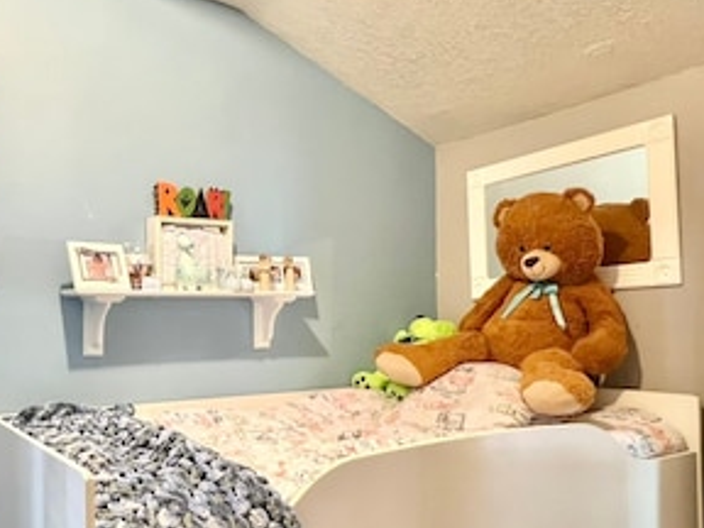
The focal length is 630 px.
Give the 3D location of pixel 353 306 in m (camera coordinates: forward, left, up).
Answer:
(2.38, 0.03, -0.17)

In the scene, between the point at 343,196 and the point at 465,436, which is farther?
the point at 343,196

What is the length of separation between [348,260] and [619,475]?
1.09 meters

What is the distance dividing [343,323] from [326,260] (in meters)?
0.24

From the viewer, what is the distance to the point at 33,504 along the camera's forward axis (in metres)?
1.04

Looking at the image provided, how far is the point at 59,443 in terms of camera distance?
1164 mm

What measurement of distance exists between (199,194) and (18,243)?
0.58 meters

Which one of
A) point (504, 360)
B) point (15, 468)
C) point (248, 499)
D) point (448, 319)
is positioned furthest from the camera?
point (448, 319)

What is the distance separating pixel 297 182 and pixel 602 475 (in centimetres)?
127

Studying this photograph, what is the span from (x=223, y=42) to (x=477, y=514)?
1.62 m

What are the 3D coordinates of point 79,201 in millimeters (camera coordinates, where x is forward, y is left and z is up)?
(1714, 803, 184)

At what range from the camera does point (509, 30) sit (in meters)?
2.07

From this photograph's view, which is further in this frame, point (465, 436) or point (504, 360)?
point (504, 360)

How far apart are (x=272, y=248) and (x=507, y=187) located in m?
0.90

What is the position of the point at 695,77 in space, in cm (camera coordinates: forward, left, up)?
(211, -91, 51)

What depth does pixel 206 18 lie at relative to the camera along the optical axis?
6.82 feet

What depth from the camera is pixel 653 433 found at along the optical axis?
1875 millimetres

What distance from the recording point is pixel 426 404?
195 centimetres

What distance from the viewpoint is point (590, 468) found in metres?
1.62

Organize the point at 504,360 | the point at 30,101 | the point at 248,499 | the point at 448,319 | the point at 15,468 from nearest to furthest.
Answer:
the point at 248,499 → the point at 15,468 → the point at 30,101 → the point at 504,360 → the point at 448,319

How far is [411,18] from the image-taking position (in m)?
2.08

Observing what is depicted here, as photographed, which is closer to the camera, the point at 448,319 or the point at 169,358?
the point at 169,358

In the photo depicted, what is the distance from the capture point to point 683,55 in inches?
81.4
